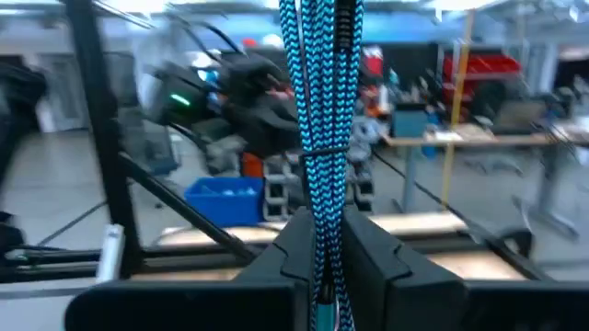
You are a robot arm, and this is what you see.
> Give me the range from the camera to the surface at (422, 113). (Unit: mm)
Somewhere near 2060 mm.
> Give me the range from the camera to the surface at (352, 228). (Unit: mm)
Somewhere near 84 mm.
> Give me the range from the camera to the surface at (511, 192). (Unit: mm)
Somewhere near 3001 mm.
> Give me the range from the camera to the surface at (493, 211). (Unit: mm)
Somewhere near 2612 mm.
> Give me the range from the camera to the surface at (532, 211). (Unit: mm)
Somewhere near 2542 mm.
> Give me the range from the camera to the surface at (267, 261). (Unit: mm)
Somewhere near 65 mm.
